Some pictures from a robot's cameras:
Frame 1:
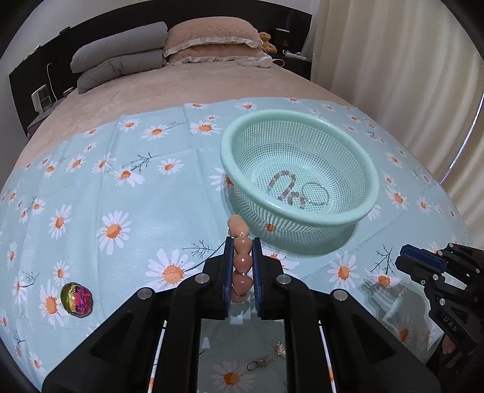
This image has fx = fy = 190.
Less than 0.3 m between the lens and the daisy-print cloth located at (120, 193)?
yes
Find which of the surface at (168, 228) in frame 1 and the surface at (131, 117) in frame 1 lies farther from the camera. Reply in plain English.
Between the surface at (168, 228) in frame 1 and the surface at (131, 117) in frame 1, the one lying at greater depth is the surface at (131, 117) in frame 1.
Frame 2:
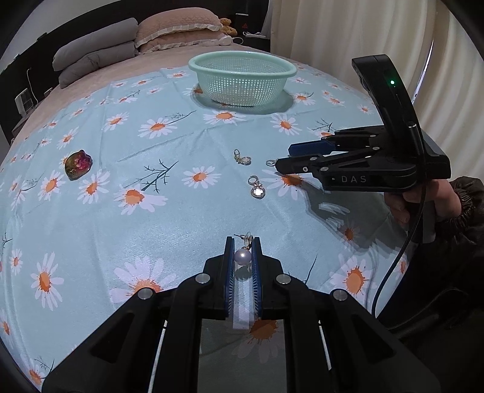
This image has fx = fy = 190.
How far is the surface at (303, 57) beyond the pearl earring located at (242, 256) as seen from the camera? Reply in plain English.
Depth-wise, the surface at (303, 57) exceeds the pearl earring located at (242, 256) by 1.053 m.
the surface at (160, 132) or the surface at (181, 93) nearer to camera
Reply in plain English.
Between the surface at (160, 132) and the surface at (181, 93), the lens is nearest to the surface at (160, 132).
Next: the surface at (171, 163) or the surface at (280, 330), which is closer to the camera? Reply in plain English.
Between the surface at (171, 163) and the surface at (280, 330), the one that comes first in depth is the surface at (280, 330).
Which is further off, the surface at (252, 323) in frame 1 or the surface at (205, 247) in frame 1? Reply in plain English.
When the surface at (252, 323) in frame 1 and the surface at (205, 247) in frame 1 are compared by camera distance, the farther is the surface at (205, 247) in frame 1.
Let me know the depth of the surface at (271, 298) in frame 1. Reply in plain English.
The camera sees the surface at (271, 298) in frame 1 at a depth of 0.069 m.
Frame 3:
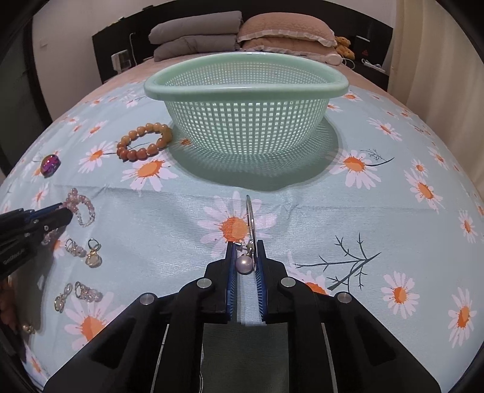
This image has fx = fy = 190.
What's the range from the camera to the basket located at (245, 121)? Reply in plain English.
Along the camera's viewing axis, the basket located at (245, 121) is 0.118 m out.
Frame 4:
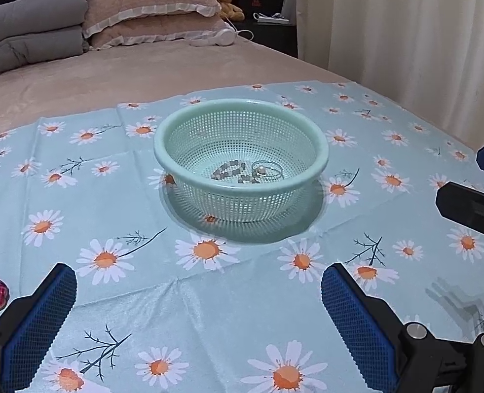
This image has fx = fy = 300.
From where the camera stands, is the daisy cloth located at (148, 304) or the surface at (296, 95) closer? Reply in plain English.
Of the daisy cloth located at (148, 304) and the surface at (296, 95), the lower depth value goes to the daisy cloth located at (148, 304).
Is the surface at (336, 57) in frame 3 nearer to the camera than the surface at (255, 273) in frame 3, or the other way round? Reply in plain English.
Comparing how far the surface at (255, 273) in frame 3 and the surface at (336, 57) in frame 3 are from the camera, the nearer is the surface at (255, 273) in frame 3.
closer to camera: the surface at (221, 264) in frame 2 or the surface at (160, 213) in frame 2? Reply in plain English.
In the comparison between the surface at (221, 264) in frame 2 and the surface at (160, 213) in frame 2, the closer to the camera is the surface at (221, 264) in frame 2.
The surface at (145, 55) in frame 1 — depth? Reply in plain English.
Along the camera's viewing axis, the surface at (145, 55) in frame 1 is 0.764 m out.
